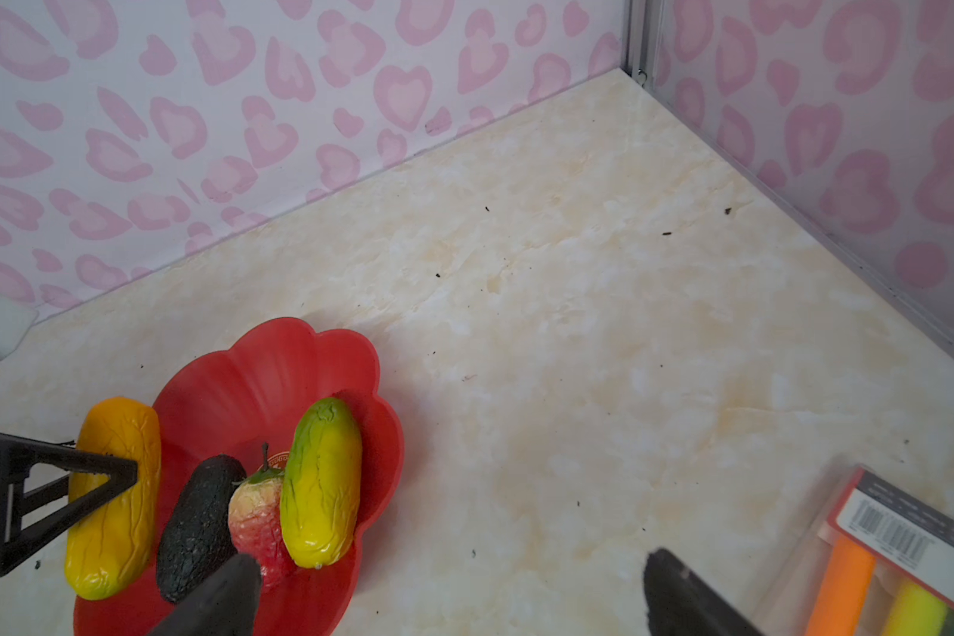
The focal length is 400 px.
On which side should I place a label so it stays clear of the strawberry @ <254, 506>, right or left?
right
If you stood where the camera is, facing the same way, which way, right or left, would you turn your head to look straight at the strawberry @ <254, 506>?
left
